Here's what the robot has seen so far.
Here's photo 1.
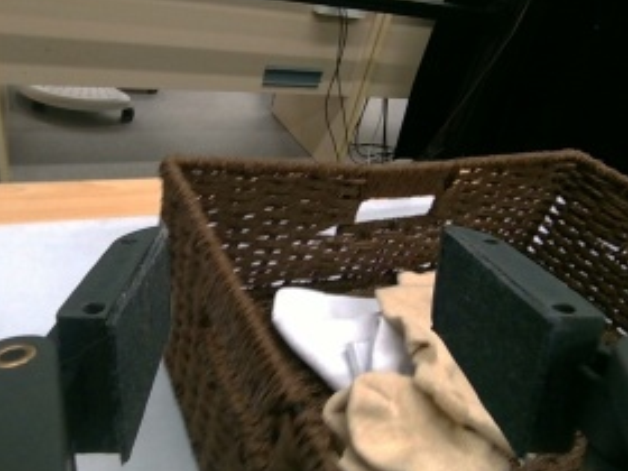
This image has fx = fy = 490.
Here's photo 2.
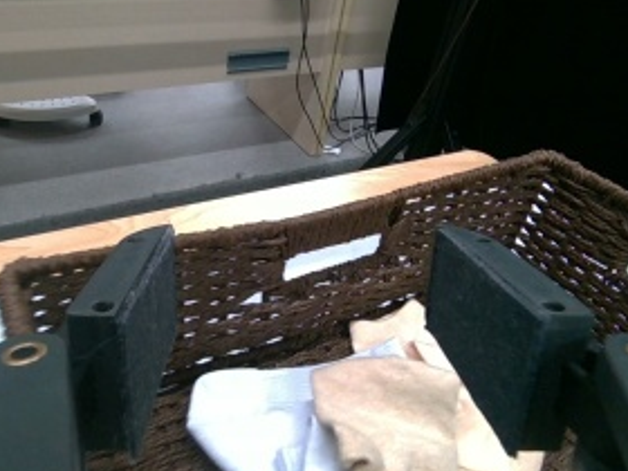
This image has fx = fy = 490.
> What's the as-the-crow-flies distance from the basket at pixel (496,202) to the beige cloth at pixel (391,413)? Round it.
0.19 metres
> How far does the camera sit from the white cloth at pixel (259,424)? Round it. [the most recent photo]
0.27 metres
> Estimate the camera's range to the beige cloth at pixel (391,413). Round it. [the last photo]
0.27 metres
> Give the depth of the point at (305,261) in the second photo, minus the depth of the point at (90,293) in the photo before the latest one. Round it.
0.26 metres
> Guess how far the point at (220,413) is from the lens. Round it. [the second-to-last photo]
0.23 metres
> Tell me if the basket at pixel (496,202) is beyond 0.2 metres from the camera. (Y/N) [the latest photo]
Y
